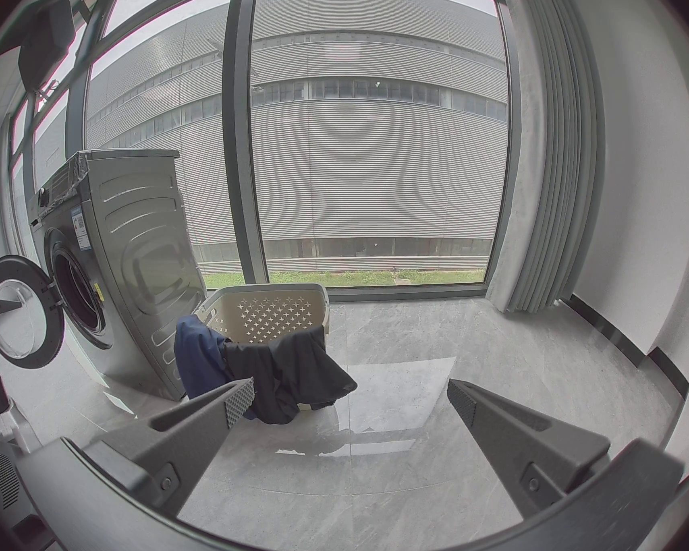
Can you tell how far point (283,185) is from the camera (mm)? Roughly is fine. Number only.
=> 1006
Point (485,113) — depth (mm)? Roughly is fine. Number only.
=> 828
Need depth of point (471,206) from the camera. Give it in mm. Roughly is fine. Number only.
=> 1077
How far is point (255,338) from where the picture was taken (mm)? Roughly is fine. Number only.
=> 744
